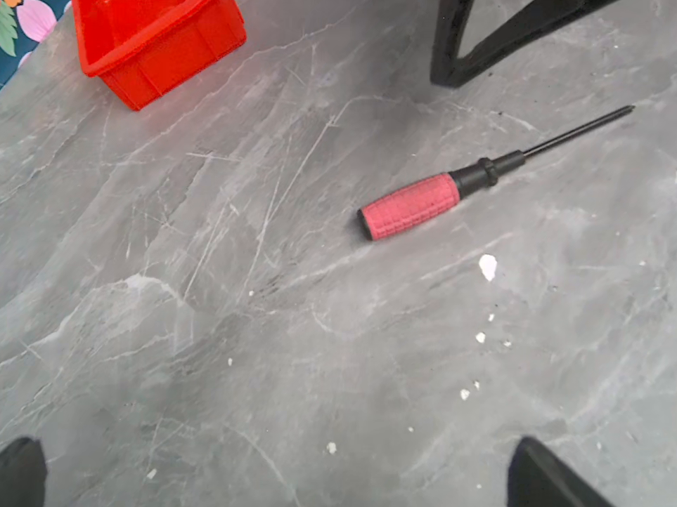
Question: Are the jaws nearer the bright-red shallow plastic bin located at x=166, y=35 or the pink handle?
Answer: pink handle

